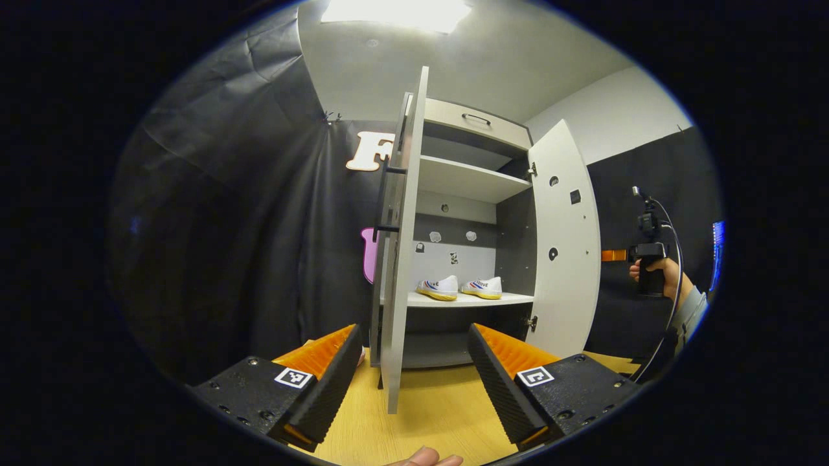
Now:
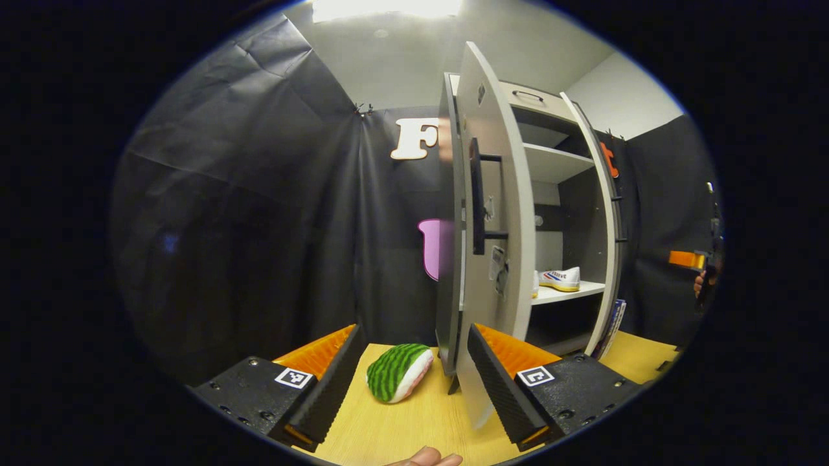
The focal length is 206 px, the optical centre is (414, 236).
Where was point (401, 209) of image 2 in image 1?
[349, 216]
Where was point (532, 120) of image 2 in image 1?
[476, 142]
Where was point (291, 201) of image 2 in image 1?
[250, 196]
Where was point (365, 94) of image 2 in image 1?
[338, 103]
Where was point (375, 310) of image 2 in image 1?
[315, 309]
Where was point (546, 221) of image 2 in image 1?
[479, 237]
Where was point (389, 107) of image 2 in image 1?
[355, 119]
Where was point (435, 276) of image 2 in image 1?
[371, 280]
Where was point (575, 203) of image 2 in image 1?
[511, 222]
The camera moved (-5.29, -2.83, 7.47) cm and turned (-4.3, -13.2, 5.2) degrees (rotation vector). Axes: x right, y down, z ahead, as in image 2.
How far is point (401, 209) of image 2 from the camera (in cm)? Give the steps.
Match in image 1: (349, 216)
Lens distortion: small
Without the rotation = (349, 216) rotated by (4.3, 13.2, -5.2) degrees = (396, 205)
Shift in x = 396 - 401 = -5 px, too small to triangulate
Estimated depth ≈ 93.3 cm
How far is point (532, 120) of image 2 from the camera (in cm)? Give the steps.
Match in image 1: (476, 142)
Lens distortion: too large to triangulate
Estimated depth ≈ 51.4 cm
